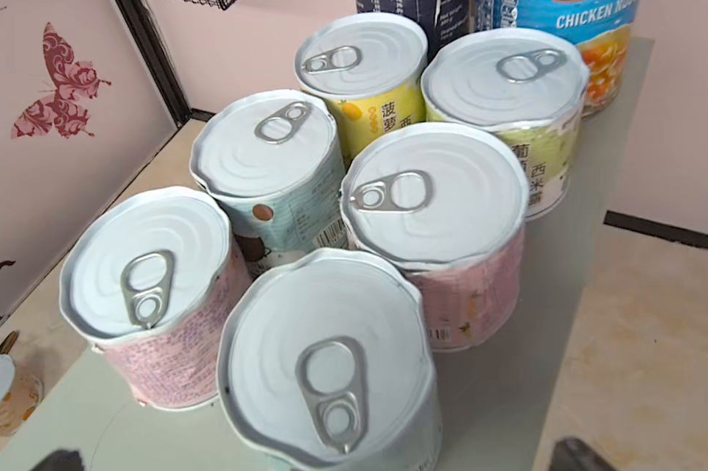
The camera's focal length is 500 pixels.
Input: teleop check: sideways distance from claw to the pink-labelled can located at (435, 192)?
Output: 0.052 m right, approximately.
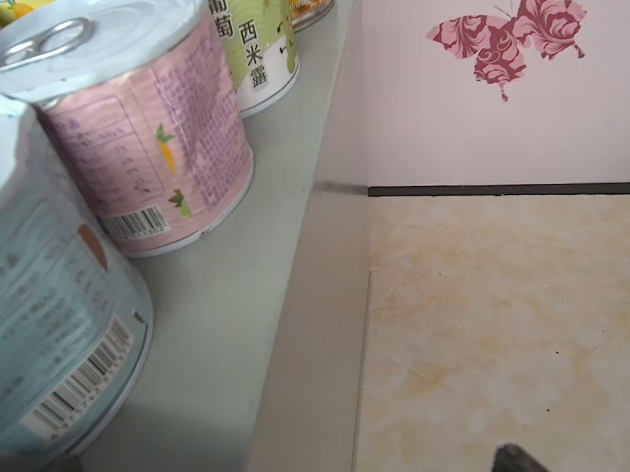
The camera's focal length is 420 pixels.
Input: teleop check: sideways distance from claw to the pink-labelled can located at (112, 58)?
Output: 0.044 m left, approximately.
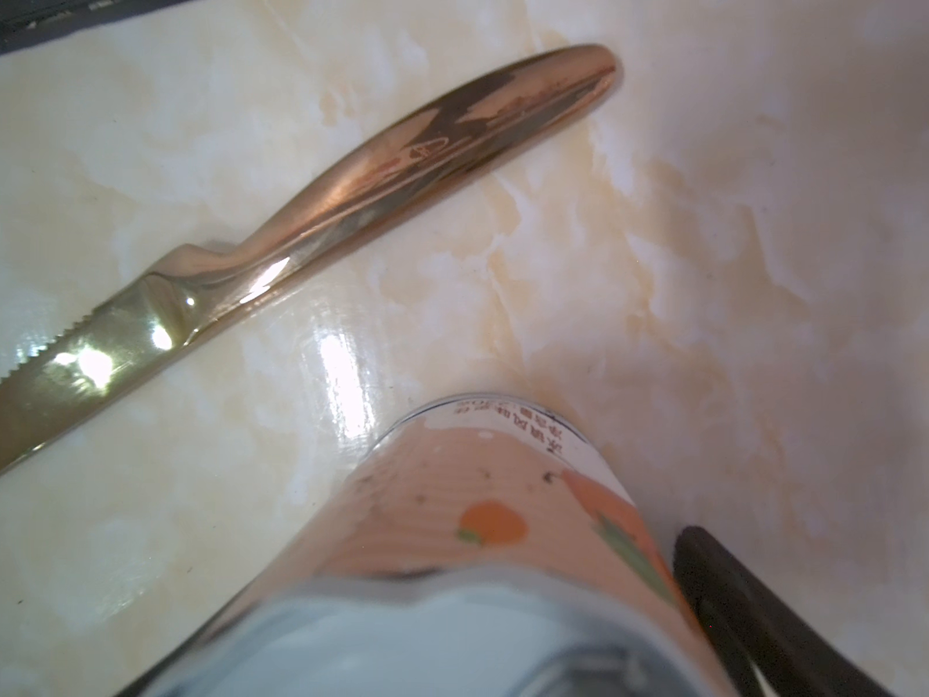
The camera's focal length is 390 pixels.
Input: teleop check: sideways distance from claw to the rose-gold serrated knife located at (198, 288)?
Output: 0.070 m left, approximately.
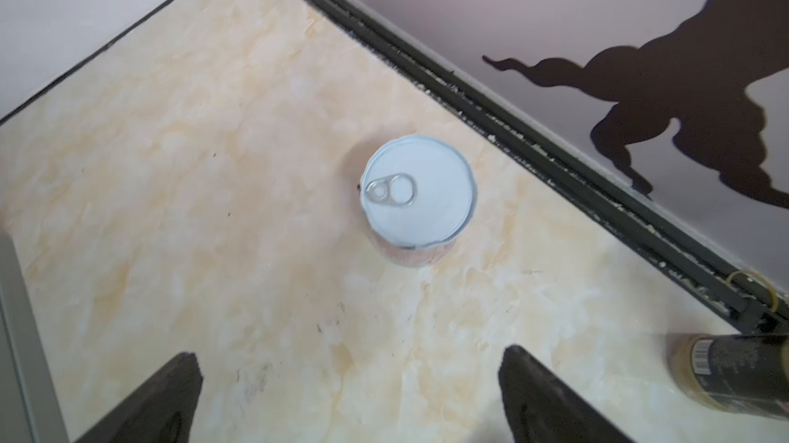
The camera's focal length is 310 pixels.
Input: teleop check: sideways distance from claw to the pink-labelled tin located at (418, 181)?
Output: 0.048 m right, approximately.
